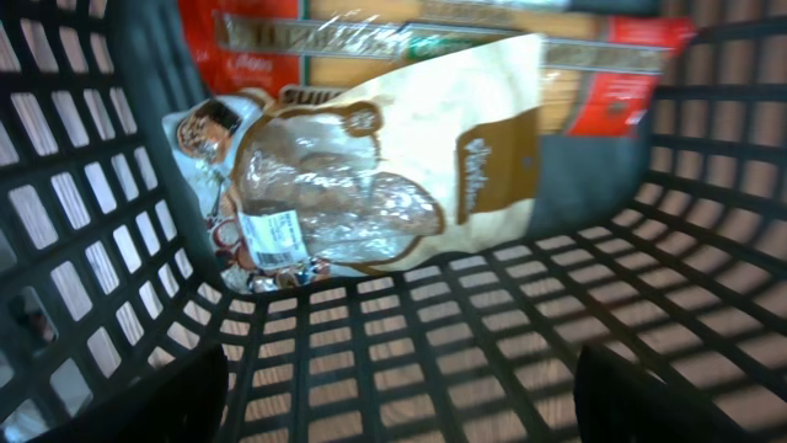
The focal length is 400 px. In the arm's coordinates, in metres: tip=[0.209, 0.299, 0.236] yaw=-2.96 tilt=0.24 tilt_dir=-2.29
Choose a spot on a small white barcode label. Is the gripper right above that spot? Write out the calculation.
Small white barcode label: pixel (273, 234)
Going straight down, the gripper lands at: (344, 195)
Gap right in the picture ≈ -0.046 m
Gap up in the picture ≈ -0.026 m
Picture right, in the arm's axes = (cos(yaw), sin(yaw)) = (cos(-2.96), sin(-2.96)) = (-0.984, -0.181)
Picture up, in the arm's axes = (-sin(yaw), cos(yaw)) = (0.181, -0.984)
Move = gap right * picture right + gap up * picture up = -0.046 * (-0.984, -0.181) + (-0.026) * (0.181, -0.984) = (0.041, 0.034) m
Target = tip + move = (0.209, 0.299) + (0.041, 0.034) = (0.250, 0.333) m
Distance to move = sqrt(0.041^2 + 0.034^2) = 0.053 m
Lined up (within 0.02 m)? 0.053 >= 0.02, so no
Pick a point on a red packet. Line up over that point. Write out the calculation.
Red packet: pixel (240, 28)
Going straight down, the gripper lands at: (344, 195)
Gap right in the picture ≈ -0.053 m
Gap up in the picture ≈ 0.095 m
Picture right, in the arm's axes = (cos(yaw), sin(yaw)) = (cos(-2.96), sin(-2.96)) = (-0.984, -0.181)
Picture up, in the arm's axes = (-sin(yaw), cos(yaw)) = (0.181, -0.984)
Move = gap right * picture right + gap up * picture up = -0.053 * (-0.984, -0.181) + 0.095 * (0.181, -0.984) = (0.069, -0.084) m
Target = tip + move = (0.209, 0.299) + (0.069, -0.084) = (0.278, 0.215) m
Distance to move = sqrt(0.069^2 + (-0.084)^2) = 0.109 m
Already lined up (within 0.02 m)? 0.109 >= 0.02, so no
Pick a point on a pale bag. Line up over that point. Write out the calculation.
Pale bag: pixel (406, 161)
Going straight down, the gripper lands at: (344, 195)
Gap right in the picture ≈ 0.039 m
Gap up in the picture ≈ 0.021 m
Picture right, in the arm's axes = (cos(yaw), sin(yaw)) = (cos(-2.96), sin(-2.96)) = (-0.984, -0.181)
Picture up, in the arm's axes = (-sin(yaw), cos(yaw)) = (0.181, -0.984)
Move = gap right * picture right + gap up * picture up = 0.039 * (-0.984, -0.181) + 0.021 * (0.181, -0.984) = (-0.035, -0.028) m
Target = tip + move = (0.209, 0.299) + (-0.035, -0.028) = (0.174, 0.271) m
Distance to move = sqrt((-0.035)^2 + (-0.028)^2) = 0.045 m
Already lined up (within 0.02 m)? 0.045 >= 0.02, so no
